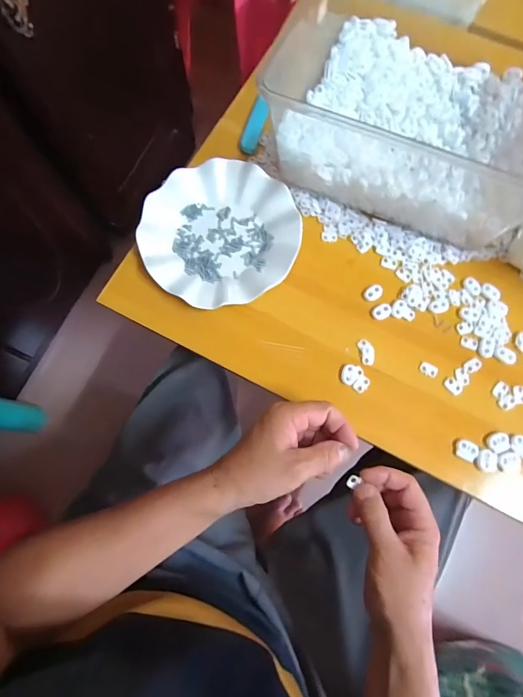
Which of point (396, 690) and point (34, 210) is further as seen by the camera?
point (34, 210)

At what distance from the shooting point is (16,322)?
0.825 m

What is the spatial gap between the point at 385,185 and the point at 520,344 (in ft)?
0.753

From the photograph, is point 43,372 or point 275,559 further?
point 43,372

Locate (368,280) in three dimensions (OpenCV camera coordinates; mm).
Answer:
(126, -80, 454)

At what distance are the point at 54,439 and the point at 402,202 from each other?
92.4 centimetres

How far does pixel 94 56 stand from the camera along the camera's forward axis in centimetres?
68.9

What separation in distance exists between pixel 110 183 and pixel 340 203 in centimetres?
59.8

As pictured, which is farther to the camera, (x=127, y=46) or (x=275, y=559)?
(x=127, y=46)

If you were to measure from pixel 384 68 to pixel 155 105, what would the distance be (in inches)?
21.71

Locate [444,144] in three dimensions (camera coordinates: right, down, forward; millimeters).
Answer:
(223, -248, 470)

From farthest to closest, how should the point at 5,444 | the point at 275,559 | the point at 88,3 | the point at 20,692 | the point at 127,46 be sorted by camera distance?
1. the point at 5,444
2. the point at 127,46
3. the point at 88,3
4. the point at 275,559
5. the point at 20,692

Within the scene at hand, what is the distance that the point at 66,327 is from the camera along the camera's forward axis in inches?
37.17

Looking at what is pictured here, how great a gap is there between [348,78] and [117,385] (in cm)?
84.3

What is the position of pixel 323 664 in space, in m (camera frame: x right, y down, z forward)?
(0.066, 0.335, 0.411)

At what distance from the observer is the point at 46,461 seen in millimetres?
929

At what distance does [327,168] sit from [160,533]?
0.411 meters

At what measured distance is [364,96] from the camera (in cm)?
48.6

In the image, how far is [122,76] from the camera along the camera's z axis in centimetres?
75.3

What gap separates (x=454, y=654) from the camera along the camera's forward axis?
2.158 feet

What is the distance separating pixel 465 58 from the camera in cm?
54.4

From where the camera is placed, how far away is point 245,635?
0.341m

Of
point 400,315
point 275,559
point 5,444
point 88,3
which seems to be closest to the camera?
point 400,315
